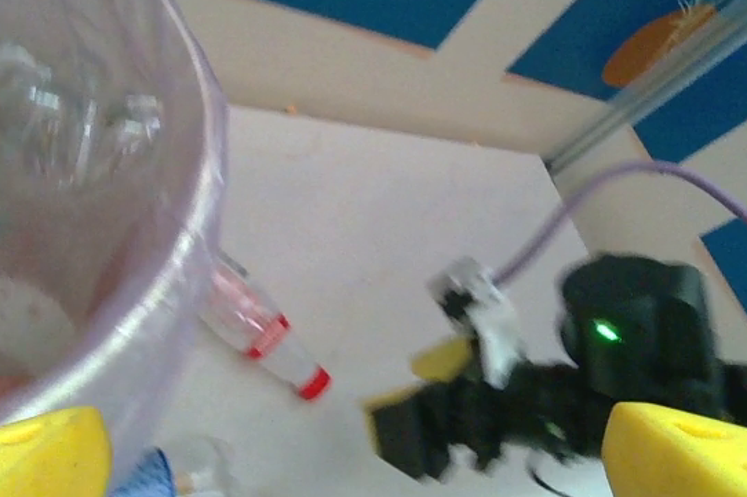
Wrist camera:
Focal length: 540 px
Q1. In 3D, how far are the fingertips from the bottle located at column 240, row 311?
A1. Approx. 36.3 cm

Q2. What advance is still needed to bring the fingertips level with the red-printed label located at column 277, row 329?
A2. Approx. 30.6 cm

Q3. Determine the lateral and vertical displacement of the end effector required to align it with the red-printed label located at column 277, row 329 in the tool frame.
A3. 6.2 cm left, 20.0 cm down

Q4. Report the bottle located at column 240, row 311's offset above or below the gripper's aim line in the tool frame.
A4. 17.9 cm down

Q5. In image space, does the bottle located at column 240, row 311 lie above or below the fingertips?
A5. Above

